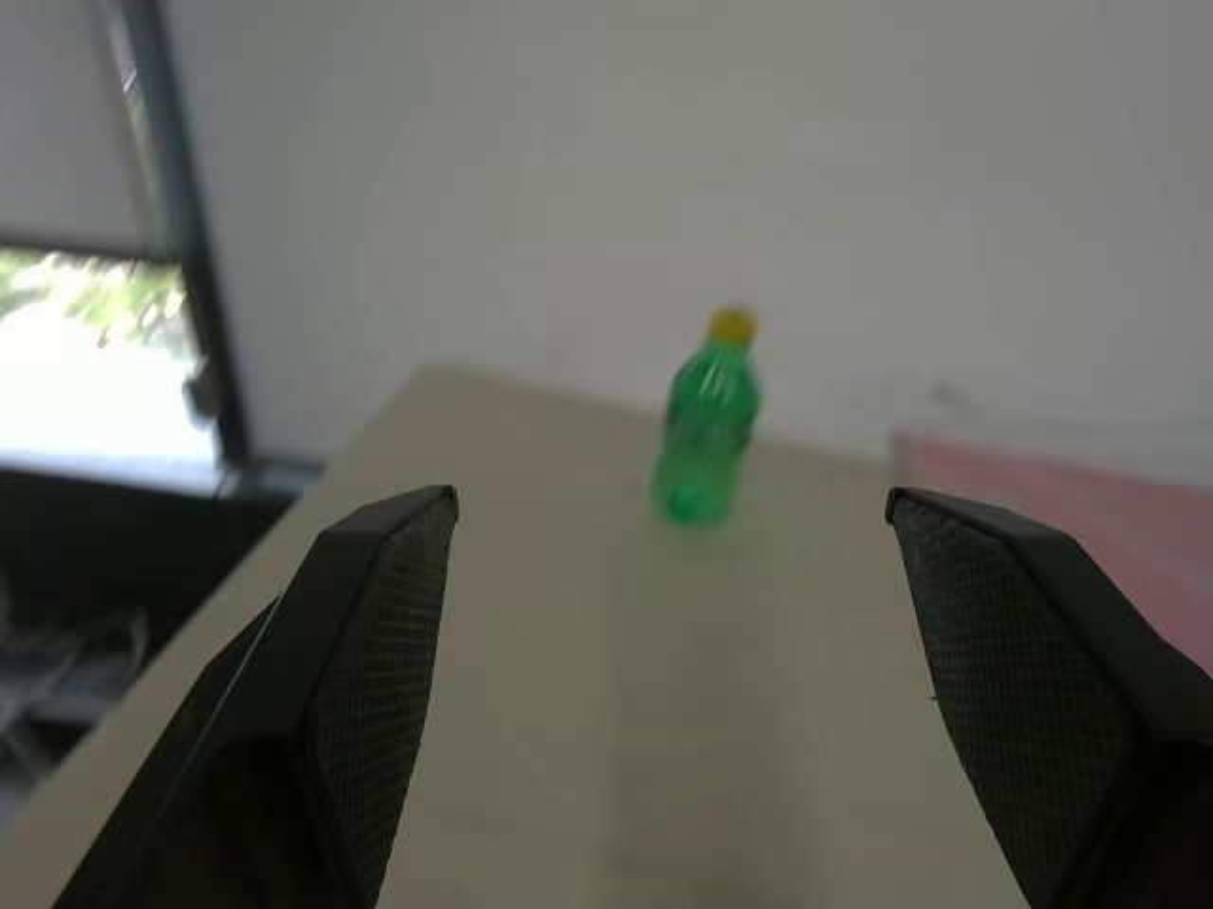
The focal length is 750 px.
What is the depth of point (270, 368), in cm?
83.4
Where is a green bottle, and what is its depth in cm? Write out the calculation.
Pixel: (709, 421)
Endpoints: (683, 523), (737, 306)
Size in the image = √((737 - 683)² + (523 - 306)²) = 224 px
Physical size ≈ 16.3 cm
Distance from the camera = focal length · physical size / size in the image = 750 · 16.3 / 224 = 54.6 cm
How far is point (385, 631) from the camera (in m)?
0.074
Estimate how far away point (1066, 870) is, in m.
0.066
